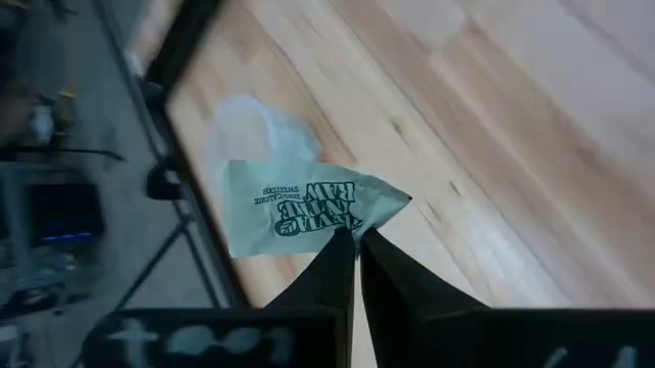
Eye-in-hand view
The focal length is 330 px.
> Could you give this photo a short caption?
A robot gripper holds a small sweetener packet above a wooden tabletop.
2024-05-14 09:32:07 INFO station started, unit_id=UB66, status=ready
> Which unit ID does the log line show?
The log line shows the unit ID UB66.
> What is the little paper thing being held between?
The tips of the black gripper
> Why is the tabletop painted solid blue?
It isn't blue; the tabletop is light brown wood with visible grain.
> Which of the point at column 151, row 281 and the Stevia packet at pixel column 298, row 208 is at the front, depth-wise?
The Stevia packet at pixel column 298, row 208.
